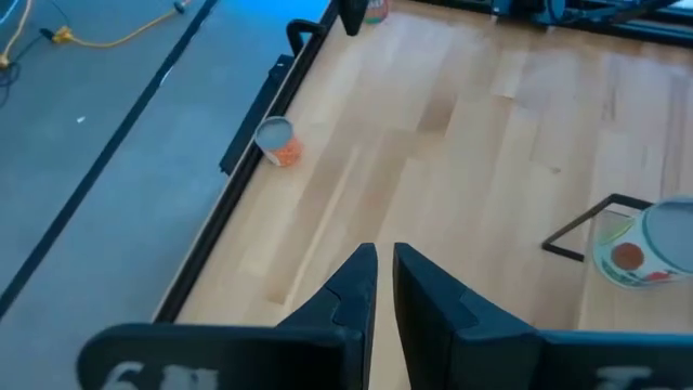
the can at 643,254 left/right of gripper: Right
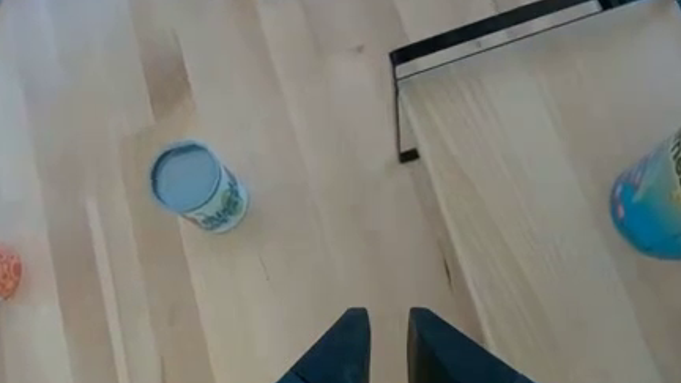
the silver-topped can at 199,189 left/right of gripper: Left
